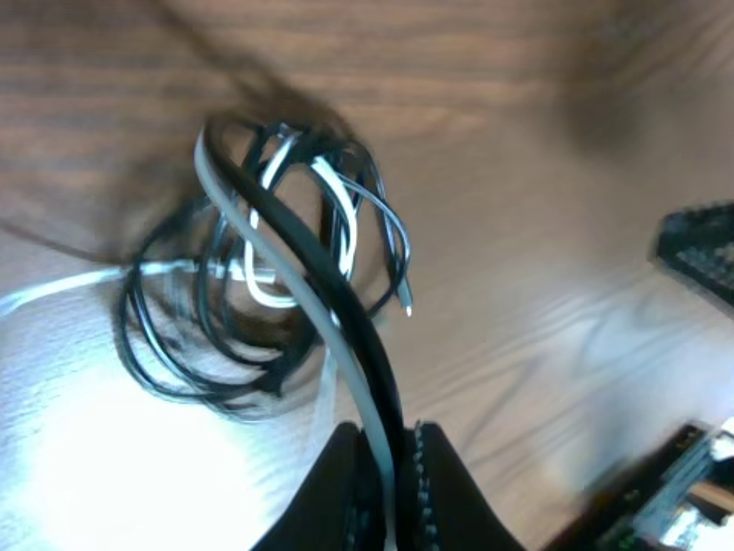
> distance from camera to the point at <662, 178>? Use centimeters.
43 centimeters.
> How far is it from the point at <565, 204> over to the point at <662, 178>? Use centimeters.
14 centimeters.
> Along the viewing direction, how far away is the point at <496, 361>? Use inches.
14 inches.
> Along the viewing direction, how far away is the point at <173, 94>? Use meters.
0.20 meters.
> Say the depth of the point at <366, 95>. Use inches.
10 inches.
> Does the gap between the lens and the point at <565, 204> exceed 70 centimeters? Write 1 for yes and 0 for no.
0
